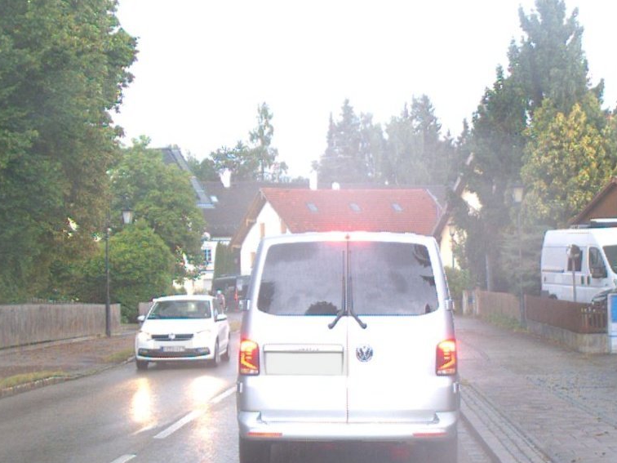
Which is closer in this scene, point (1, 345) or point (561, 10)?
point (1, 345)

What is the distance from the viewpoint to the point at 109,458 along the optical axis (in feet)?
40.2

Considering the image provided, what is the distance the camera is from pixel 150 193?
6725cm

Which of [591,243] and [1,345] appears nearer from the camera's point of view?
[1,345]

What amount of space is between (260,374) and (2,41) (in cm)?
2001

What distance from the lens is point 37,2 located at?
29564 millimetres

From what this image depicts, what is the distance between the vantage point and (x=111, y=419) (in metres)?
16.1

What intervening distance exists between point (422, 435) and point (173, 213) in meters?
57.4

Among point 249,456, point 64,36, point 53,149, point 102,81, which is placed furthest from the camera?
point 102,81

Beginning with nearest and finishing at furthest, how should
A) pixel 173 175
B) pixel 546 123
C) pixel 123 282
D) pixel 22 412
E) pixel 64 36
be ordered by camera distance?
pixel 22 412, pixel 64 36, pixel 546 123, pixel 123 282, pixel 173 175

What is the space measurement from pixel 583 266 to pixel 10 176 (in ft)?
48.1

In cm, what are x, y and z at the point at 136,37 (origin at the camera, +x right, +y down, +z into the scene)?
(-520, -556, 4012)

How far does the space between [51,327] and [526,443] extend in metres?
26.1

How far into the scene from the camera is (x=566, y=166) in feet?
138

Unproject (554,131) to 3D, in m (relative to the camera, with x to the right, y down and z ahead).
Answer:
(7.98, -3.08, 42.72)

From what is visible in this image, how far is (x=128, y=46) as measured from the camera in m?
40.0

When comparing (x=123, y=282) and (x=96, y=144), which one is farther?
(x=123, y=282)

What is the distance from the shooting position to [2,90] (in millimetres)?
29018

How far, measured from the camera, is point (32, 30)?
95.8 ft

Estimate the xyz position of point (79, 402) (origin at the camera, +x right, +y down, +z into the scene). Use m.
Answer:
(-3.21, 2.29, 18.46)

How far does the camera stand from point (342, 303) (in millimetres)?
10430

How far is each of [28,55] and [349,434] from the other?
20137 mm

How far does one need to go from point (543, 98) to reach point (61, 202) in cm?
2156
